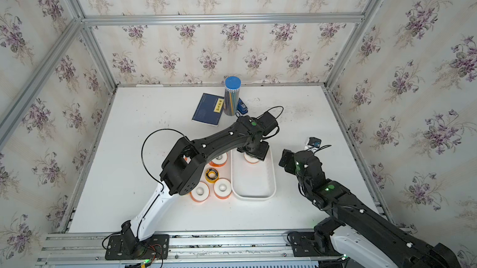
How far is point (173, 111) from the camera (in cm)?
111.6
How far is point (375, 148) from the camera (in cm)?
95.4
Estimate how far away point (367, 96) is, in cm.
100.7
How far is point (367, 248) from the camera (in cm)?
55.3
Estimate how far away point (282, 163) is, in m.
0.798
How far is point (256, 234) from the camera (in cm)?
78.3
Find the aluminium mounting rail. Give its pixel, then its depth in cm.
(245, 247), 75.5 cm
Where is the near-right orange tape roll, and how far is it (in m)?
(222, 186), 0.875 m
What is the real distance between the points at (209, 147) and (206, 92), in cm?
64.1
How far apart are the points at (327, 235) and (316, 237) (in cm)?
4.6
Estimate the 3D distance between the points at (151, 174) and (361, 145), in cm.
96.9
